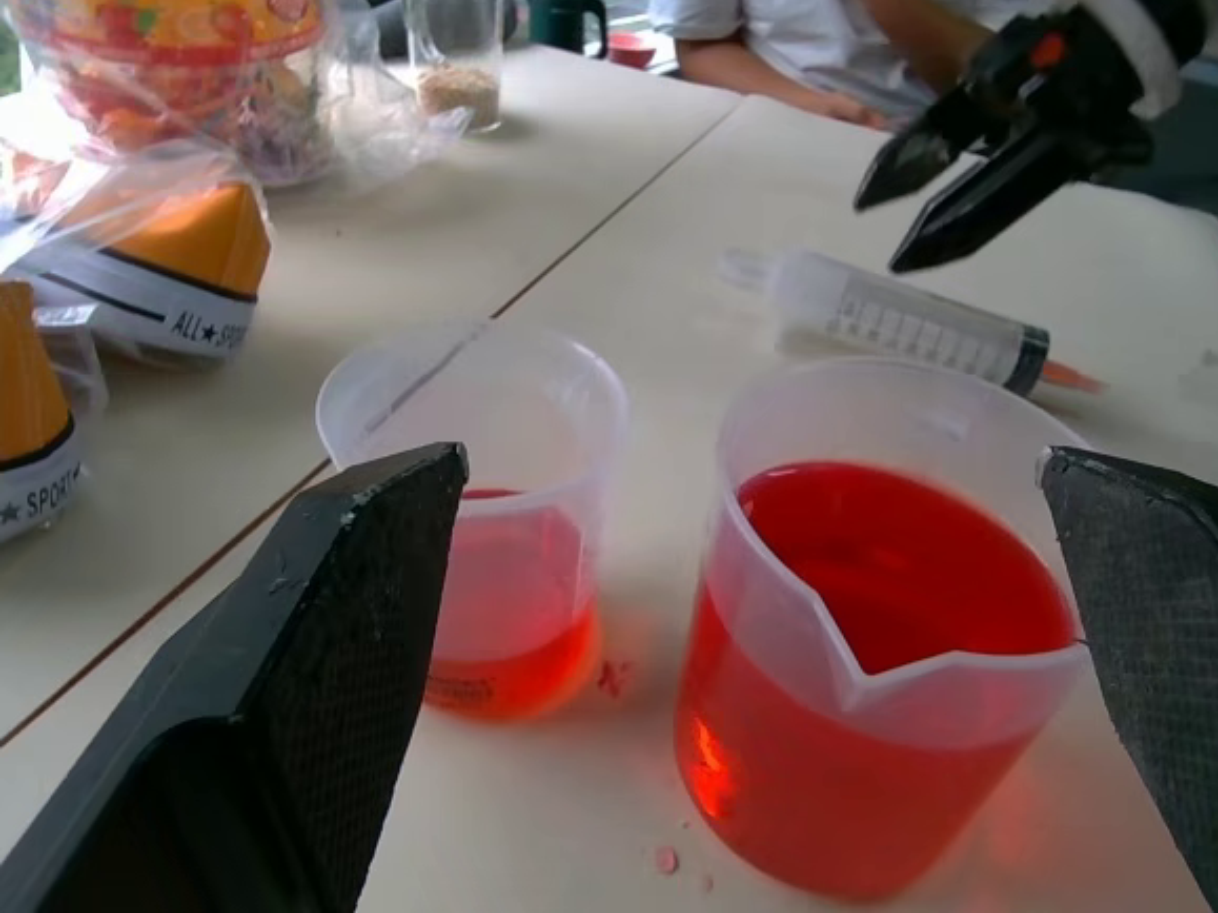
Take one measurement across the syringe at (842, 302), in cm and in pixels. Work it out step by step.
Physical span ≈ 17.2 cm
Edge pixels: (722, 269), (1049, 359)
Apparent span = √((1049 − 722)² + (359 − 269)²) = 339 px
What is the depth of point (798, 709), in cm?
16.3
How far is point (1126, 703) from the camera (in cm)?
8.2
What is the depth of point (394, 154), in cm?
49.1
